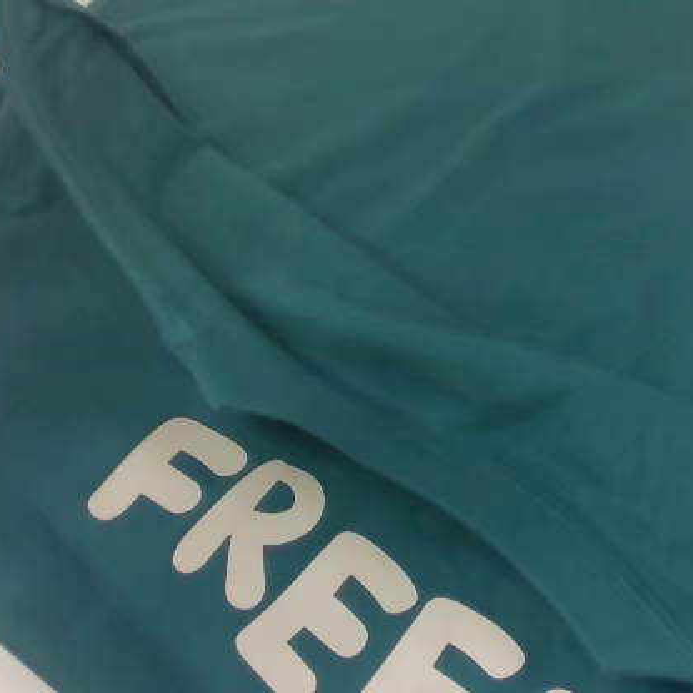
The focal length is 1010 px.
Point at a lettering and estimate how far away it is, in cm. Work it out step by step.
Pixel: (315, 618)
Edges: (293, 582), (357, 652)
Size in the image = sqrt((357 - 293)**2 + (652 - 582)**2) = 95 px
Physical size ~ 3.1 cm
Distance = focal length * physical size / size in the image = 1010 * 3.1 / 95 = 33.0 cm
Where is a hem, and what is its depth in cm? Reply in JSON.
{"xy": [432, 452], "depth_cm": 34.4}
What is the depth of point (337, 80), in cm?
45.5
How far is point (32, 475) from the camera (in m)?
0.351
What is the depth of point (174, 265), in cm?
39.7
